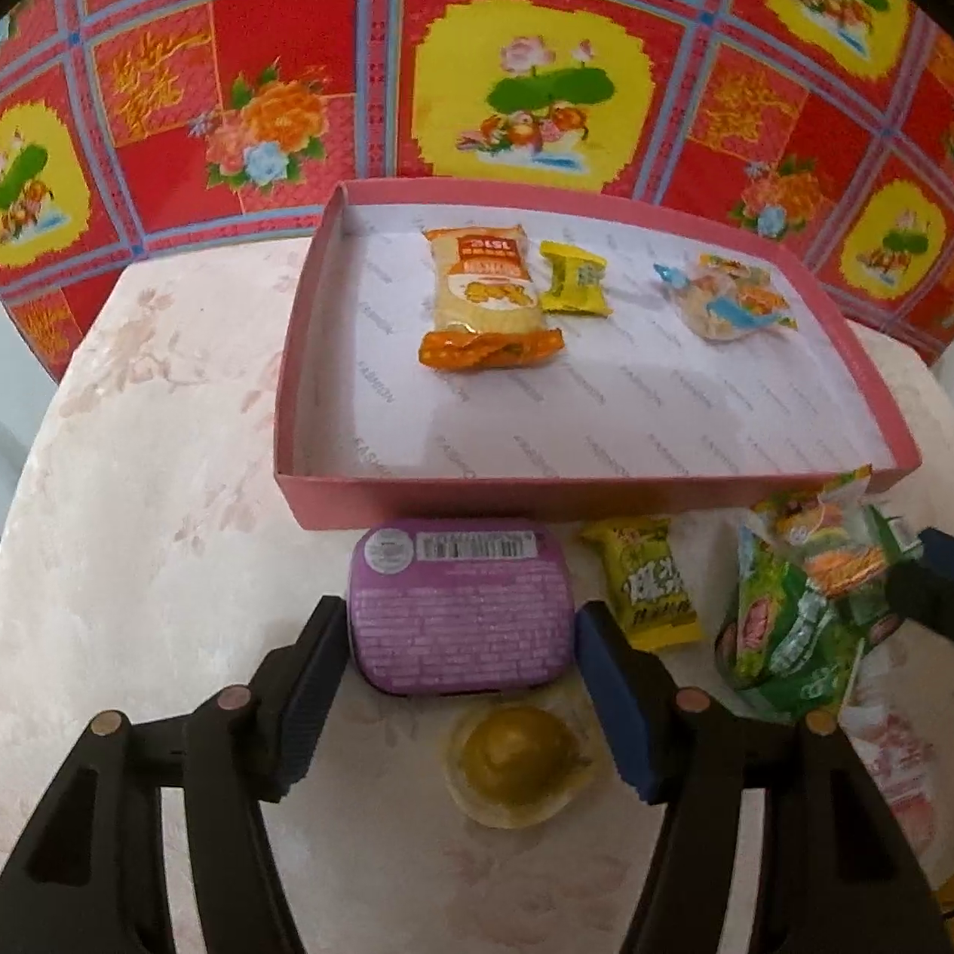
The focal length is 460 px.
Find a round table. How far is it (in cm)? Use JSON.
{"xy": [127, 547], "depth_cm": 12.4}
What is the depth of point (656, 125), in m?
0.166
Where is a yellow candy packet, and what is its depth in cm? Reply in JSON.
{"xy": [647, 585], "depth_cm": 12.0}
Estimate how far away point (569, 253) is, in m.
0.195
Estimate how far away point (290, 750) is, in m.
0.066
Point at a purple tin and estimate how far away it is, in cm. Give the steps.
Position in the image: (458, 604)
Endpoints: (461, 519), (461, 694)
Span in pixels = 694 - 519 = 175 px
True span: about 4.5 cm
Depth = focal length * true span / span in pixels = 460 * 4.5 / 175 = 11.8 cm
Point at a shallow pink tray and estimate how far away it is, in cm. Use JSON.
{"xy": [330, 495], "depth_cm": 11.6}
